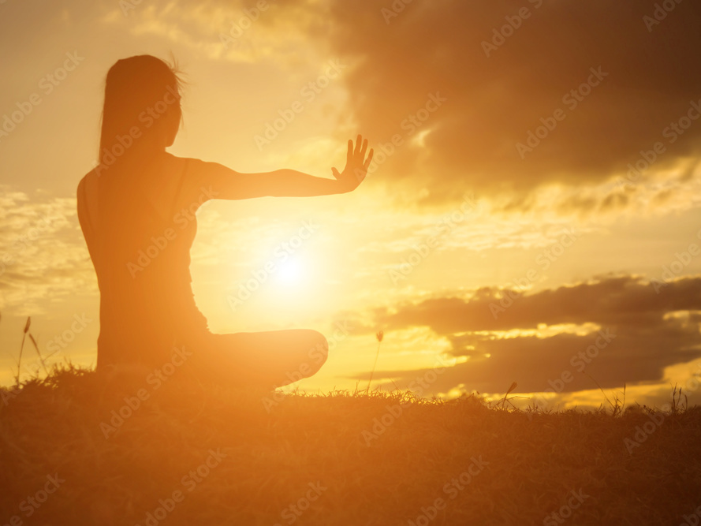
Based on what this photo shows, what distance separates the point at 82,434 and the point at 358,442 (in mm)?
2396

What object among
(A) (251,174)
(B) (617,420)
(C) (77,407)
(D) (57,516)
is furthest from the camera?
(B) (617,420)

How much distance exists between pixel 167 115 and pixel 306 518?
4.09 metres

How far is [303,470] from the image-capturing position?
16.3 feet

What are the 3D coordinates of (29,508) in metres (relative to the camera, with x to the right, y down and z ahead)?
(-2.30, 1.76, 4.26)

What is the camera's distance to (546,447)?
6131 millimetres

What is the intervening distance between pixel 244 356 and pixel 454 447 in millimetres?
2390

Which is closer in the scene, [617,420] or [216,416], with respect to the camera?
[216,416]

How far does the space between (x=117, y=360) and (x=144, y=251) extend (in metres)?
1.20

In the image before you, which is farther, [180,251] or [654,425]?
[654,425]

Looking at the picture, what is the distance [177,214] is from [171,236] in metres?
0.24

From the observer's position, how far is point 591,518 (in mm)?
4975

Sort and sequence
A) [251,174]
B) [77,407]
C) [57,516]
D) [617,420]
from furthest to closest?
[617,420]
[251,174]
[77,407]
[57,516]

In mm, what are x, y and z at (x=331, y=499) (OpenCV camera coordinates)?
(-151, 1875, 4741)

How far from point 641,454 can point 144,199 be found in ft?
18.6

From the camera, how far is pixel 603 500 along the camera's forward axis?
524cm

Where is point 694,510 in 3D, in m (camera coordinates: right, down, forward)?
(3.03, 2.18, 5.29)

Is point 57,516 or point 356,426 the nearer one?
point 57,516

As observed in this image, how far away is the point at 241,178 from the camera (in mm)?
6154

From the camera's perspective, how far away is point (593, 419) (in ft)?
24.2

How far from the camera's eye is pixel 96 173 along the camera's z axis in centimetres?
629

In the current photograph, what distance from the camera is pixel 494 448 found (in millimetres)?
5974

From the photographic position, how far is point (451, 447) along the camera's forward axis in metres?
5.84
